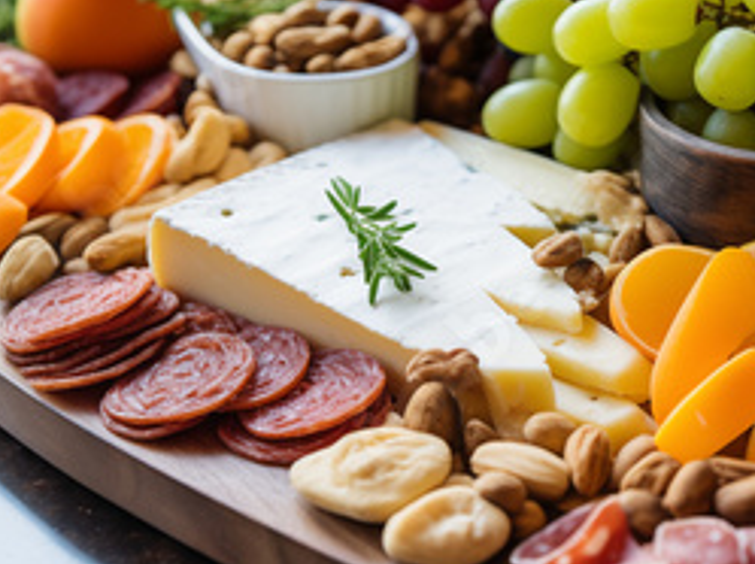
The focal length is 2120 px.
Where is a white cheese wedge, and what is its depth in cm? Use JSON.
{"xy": [322, 268], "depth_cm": 66.4}
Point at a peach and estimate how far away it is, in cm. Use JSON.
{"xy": [101, 4], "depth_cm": 80.0}
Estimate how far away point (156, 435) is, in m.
0.616
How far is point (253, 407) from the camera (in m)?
0.628
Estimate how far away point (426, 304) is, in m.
0.654
